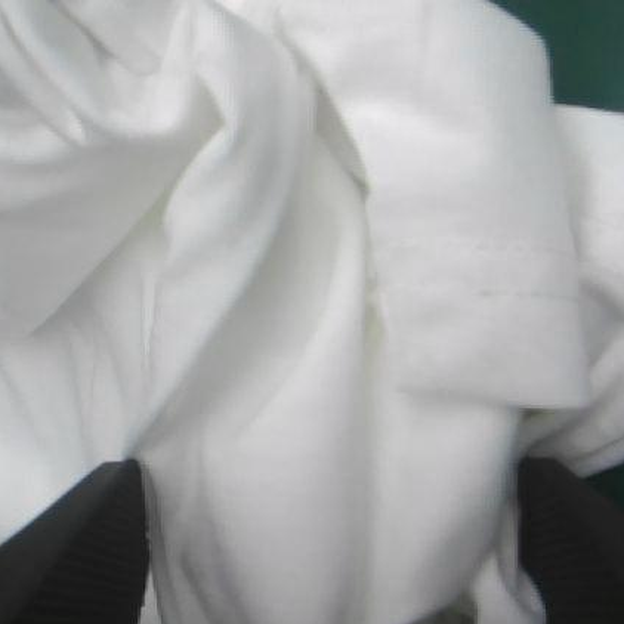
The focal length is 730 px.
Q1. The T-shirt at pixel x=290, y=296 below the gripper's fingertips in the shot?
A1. no

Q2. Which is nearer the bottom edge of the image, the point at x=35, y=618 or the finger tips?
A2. the point at x=35, y=618

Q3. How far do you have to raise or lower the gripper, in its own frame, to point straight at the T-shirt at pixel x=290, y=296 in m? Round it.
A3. 0.04 metres up

